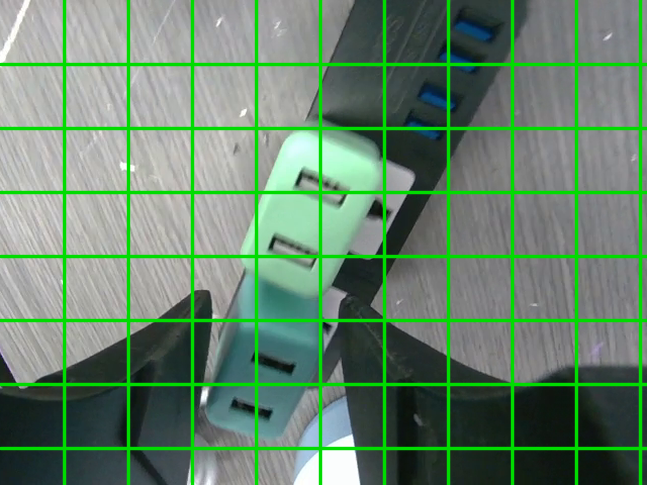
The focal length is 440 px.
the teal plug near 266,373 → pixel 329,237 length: 4.3 centimeters
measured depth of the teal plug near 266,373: 12.1 centimeters
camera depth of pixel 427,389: 6.7 centimeters
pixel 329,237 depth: 11.0 centimeters
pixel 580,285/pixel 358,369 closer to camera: pixel 358,369
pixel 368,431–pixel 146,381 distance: 5.0 centimeters
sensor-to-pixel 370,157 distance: 10.3 centimeters
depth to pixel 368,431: 9.8 centimeters
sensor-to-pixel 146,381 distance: 7.5 centimeters
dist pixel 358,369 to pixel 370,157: 5.2 centimeters
